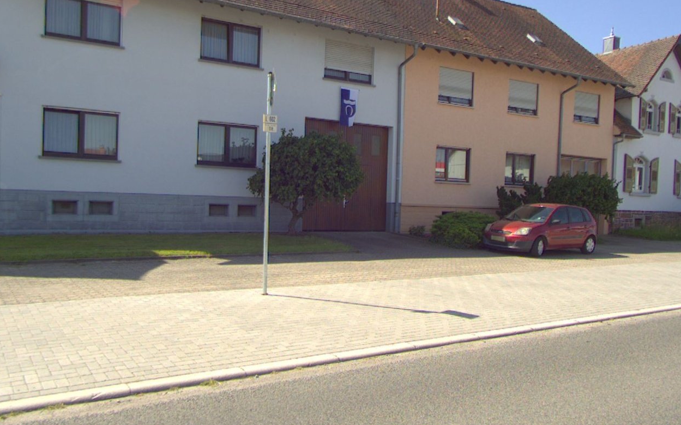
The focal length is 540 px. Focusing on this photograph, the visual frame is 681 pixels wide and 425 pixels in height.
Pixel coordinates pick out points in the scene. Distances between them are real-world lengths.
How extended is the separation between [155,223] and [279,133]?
14.3 ft

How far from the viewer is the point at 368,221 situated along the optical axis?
64.1 ft

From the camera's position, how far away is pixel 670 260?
50.8 ft

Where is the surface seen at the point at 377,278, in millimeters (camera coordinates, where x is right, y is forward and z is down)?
(635, 9774, 1133)

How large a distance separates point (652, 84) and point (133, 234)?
26.0 m

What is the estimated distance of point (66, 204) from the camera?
1395 cm

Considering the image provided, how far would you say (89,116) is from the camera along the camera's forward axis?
570 inches

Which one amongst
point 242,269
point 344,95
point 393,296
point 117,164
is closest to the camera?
point 393,296

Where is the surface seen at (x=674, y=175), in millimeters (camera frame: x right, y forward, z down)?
(17163, 29395, -1866)

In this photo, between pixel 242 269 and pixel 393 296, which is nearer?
pixel 393 296

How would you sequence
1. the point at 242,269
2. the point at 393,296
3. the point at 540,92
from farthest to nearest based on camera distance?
the point at 540,92 → the point at 242,269 → the point at 393,296

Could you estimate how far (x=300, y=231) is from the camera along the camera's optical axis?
16.4m

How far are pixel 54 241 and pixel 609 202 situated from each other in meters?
19.7

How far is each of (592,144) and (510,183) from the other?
5568 mm

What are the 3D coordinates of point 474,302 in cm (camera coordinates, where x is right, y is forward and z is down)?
(195, 814, 127)

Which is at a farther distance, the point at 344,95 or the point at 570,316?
the point at 344,95

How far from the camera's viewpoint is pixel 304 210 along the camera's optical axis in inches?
712

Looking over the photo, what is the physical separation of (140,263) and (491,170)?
51.9ft

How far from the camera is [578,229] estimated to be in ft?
55.3

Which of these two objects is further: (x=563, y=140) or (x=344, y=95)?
(x=563, y=140)

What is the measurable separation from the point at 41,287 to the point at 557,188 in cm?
1934

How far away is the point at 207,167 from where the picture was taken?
15.9 metres

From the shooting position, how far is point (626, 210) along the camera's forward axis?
88.7ft
